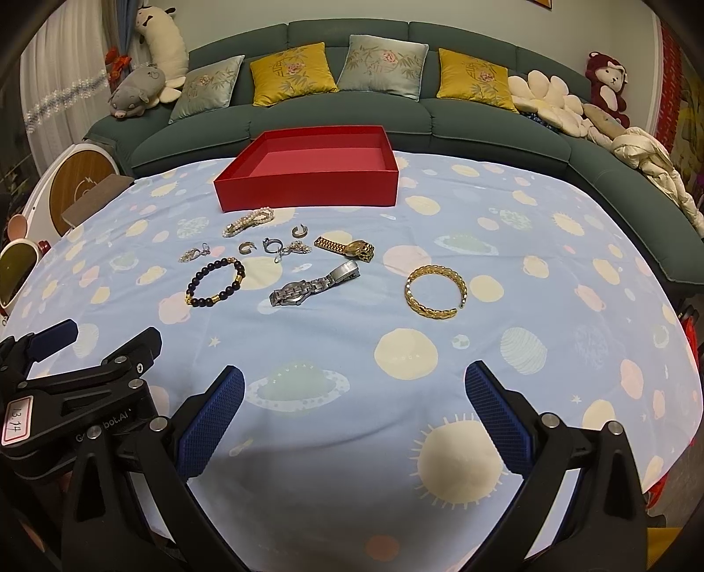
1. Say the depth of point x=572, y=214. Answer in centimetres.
34.4 cm
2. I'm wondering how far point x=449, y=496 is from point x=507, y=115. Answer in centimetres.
131.6 cm
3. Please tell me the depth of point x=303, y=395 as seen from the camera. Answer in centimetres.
17.3 cm
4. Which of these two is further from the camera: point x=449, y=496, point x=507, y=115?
point x=507, y=115
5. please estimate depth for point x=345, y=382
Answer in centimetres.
18.0 cm
